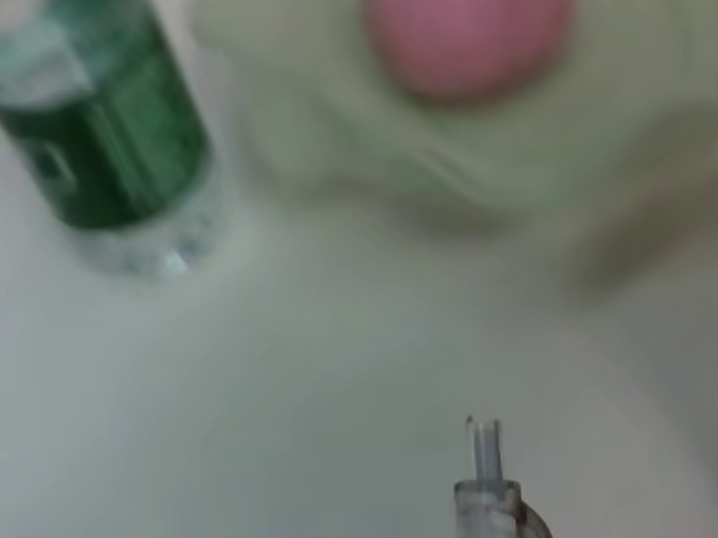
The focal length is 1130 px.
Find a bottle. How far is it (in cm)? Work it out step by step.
Location: (66, 53)
Edges: (13, 141), (171, 52)
Span in the image = √((171 − 13)² + (141 − 52)²) = 181 px
Physical span ≈ 5.4 cm
Distance from the camera = focal length × physical span / span in the image = 1130 × 5.4 / 181 = 33.7 cm
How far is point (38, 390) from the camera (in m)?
0.38
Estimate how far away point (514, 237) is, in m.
0.36
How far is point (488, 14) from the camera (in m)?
0.35
